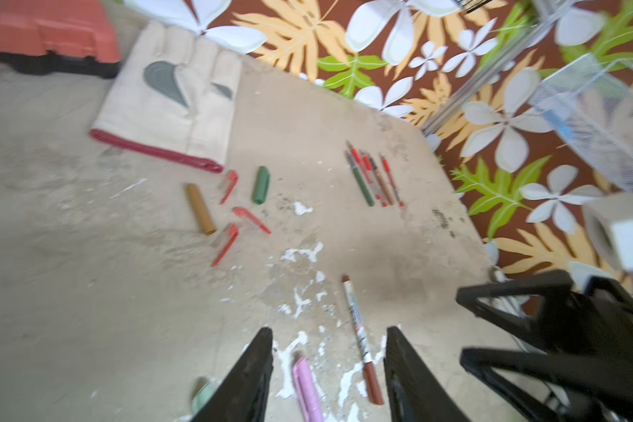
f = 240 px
Question: What planar move lines the claw up with the pink pen seen at (305, 387), no forward motion? Report lengths in inches.
Answer: left by 1.0; down by 6.8

Question: How far forward, along the gripper's axis, is the pink pen seen at (305, 387) from the tips of the jaws? Report lengths in inches.
Answer: 3.0

